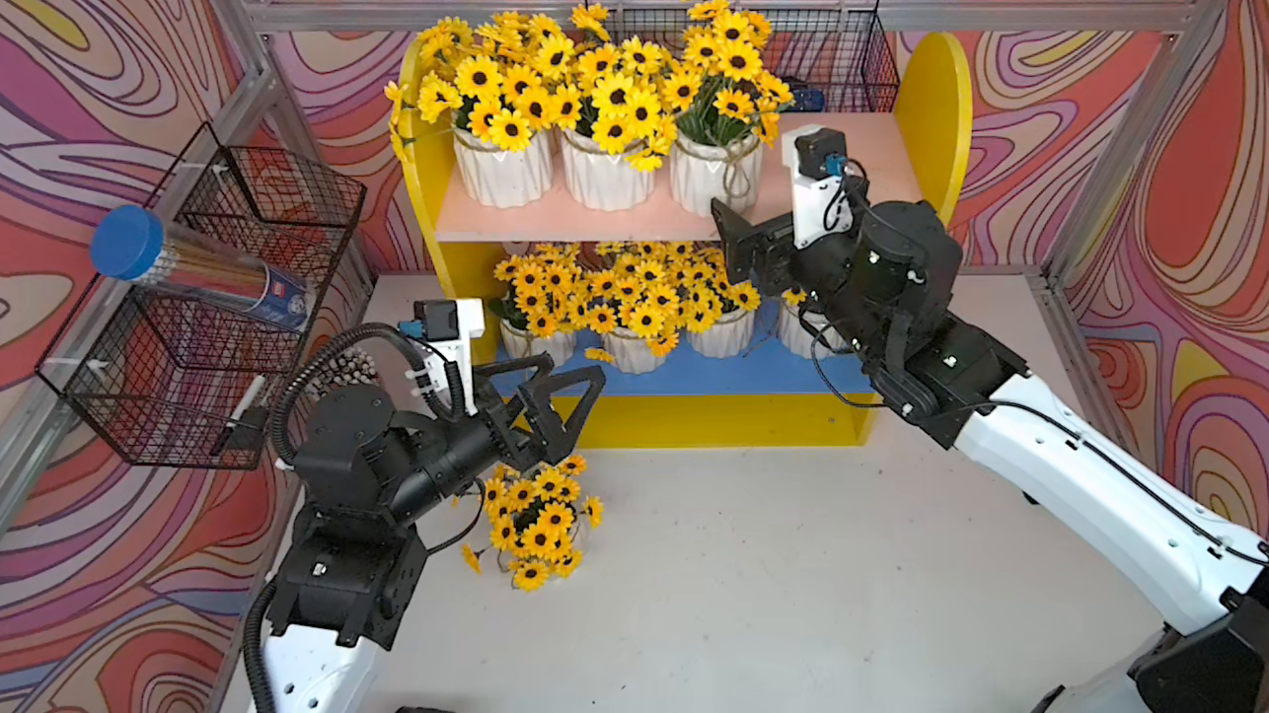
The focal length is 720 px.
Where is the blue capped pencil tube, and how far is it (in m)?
(197, 268), 0.674 m
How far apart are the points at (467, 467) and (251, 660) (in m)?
0.181
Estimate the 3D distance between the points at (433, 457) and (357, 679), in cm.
15.4
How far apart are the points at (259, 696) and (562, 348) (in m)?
0.518
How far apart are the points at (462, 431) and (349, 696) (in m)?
0.191
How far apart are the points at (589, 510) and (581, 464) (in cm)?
6.2
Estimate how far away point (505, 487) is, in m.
0.801
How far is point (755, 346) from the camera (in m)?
0.936
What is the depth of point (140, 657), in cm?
75.1
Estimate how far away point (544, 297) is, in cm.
82.5
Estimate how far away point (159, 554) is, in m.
0.780
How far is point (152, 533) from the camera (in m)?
0.770
